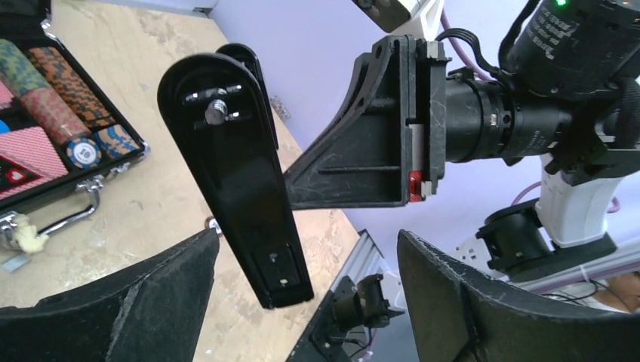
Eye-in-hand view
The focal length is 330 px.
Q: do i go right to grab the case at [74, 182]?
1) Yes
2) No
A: 2) No
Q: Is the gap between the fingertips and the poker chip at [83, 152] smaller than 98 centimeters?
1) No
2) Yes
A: 2) Yes
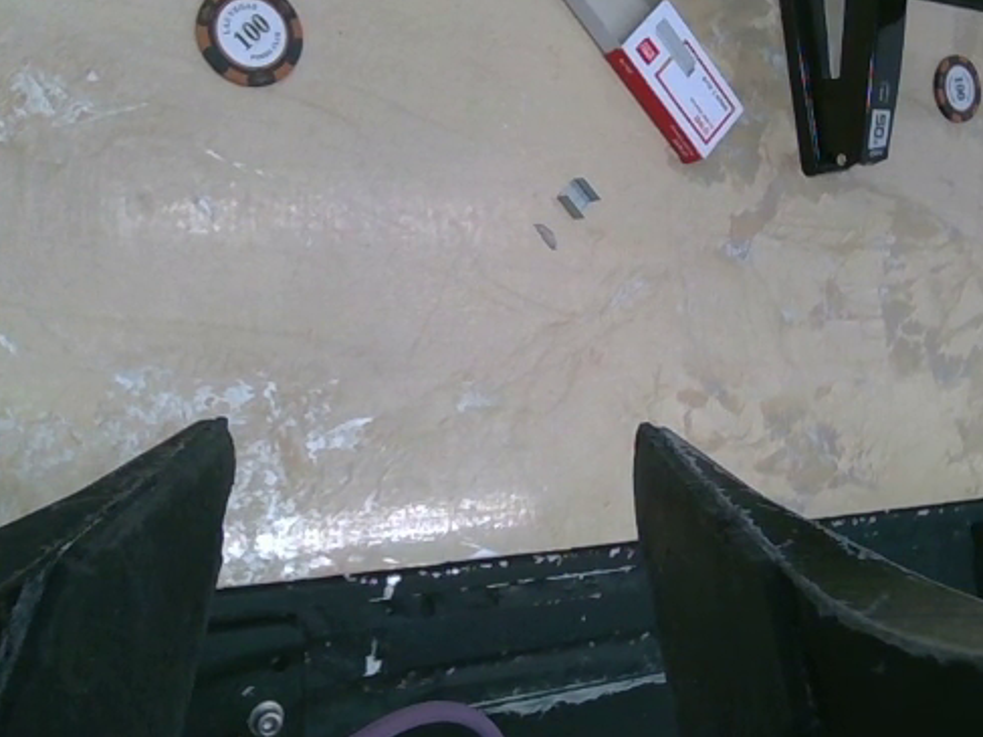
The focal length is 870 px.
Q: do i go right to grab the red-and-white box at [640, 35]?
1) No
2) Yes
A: 2) Yes
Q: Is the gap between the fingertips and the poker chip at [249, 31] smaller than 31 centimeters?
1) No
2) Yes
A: 2) Yes
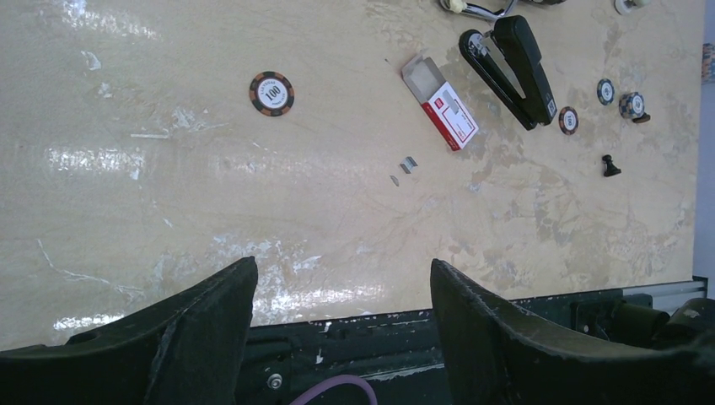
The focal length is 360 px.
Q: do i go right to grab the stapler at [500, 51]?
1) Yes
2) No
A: 1) Yes
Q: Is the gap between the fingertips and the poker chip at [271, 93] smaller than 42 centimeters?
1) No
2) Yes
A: 2) Yes
